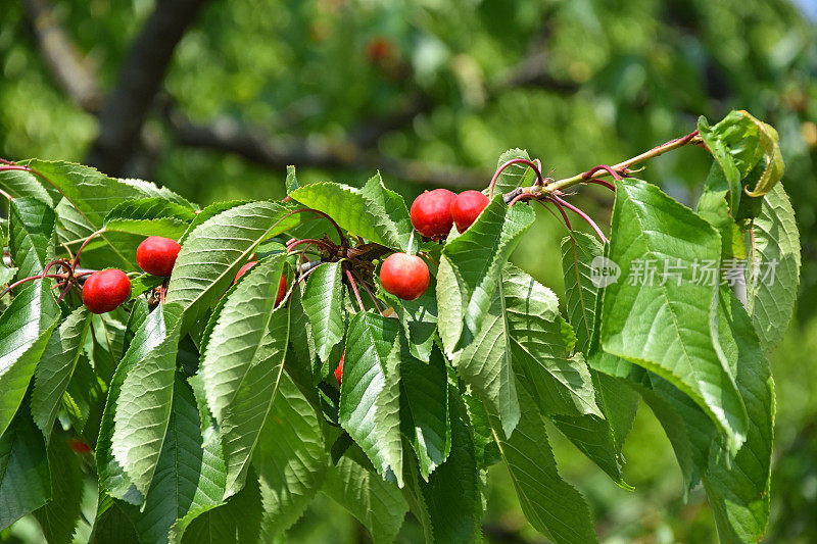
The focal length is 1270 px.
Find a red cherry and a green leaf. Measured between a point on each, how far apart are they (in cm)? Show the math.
Red cherry: at (280, 285), depth ≈ 51.8 cm
Green leaf: at (671, 303), depth ≈ 46.1 cm
Difference in the image plane ≈ 14.8 cm
Depth difference = 51.8 - 46.1 = 5.7 cm
Straight-line distance = √(difference in the image plane² + depth difference²) = √(14.8² + 5.7²) = 15.9 cm
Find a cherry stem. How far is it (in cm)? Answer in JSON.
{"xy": [509, 164], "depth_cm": 51.7}
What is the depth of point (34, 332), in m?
0.513
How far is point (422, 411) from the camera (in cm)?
49.0
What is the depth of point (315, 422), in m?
0.518
